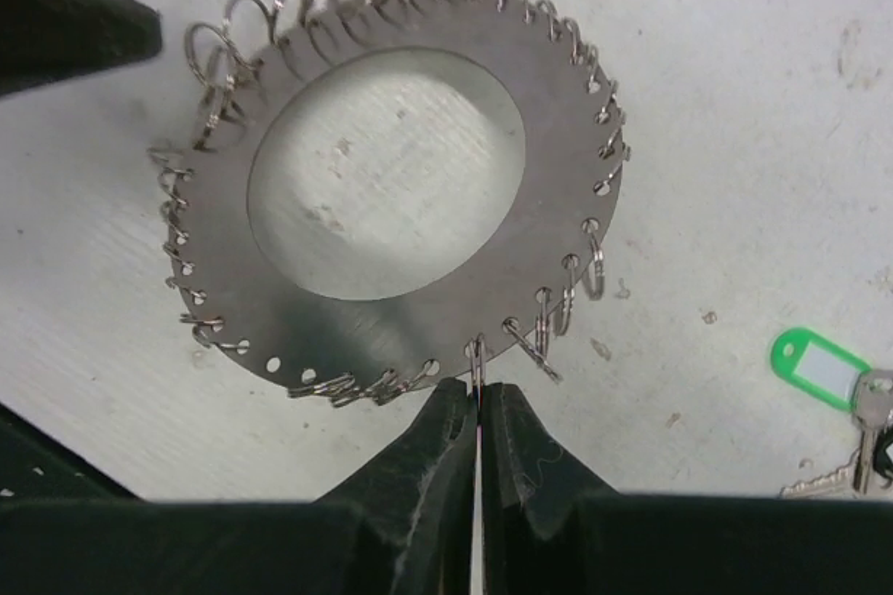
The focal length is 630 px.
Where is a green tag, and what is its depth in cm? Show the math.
Location: (818, 367)
Opposite edges: (805, 390), (831, 343)
Size in pixels = √((831 - 805)² + (390 - 343)²) = 54 px
Real size ≈ 2.2 cm
Distance = focal length × real size / size in pixels = 630 × 2.2 / 54 = 25.7 cm
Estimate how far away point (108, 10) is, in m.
0.110
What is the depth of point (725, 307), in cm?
24.8
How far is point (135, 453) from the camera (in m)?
0.235
